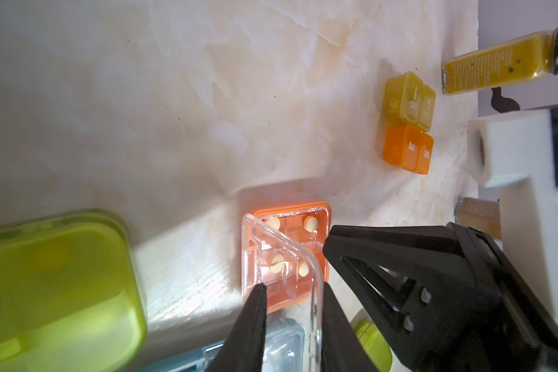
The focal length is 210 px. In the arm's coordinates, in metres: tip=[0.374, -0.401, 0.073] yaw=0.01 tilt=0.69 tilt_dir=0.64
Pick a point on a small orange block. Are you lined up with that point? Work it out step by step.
Small orange block: at (409, 143)
Where the gripper would land, going straight down: (245, 258)
Error right in the picture ≈ 0.172 m
Error up in the picture ≈ 0.075 m
Picture right, in the arm's axes = (cos(yaw), sin(yaw)) = (cos(0.01), sin(0.01)) = (1.000, 0.010)
Picture up, in the arm's axes = (-sin(yaw), cos(yaw)) = (-0.010, 1.000)
Move = error right × picture right + error up × picture up = 0.172 × (1.000, 0.010) + 0.075 × (-0.010, 1.000) = (0.171, 0.077) m
Goal = tip + move = (0.374, -0.401) + (0.171, 0.077) = (0.545, -0.324) m
Length of the move = √(0.171² + 0.077²) = 0.188 m
Lined up (within 0.02 m)? 0.188 ≥ 0.02, so no
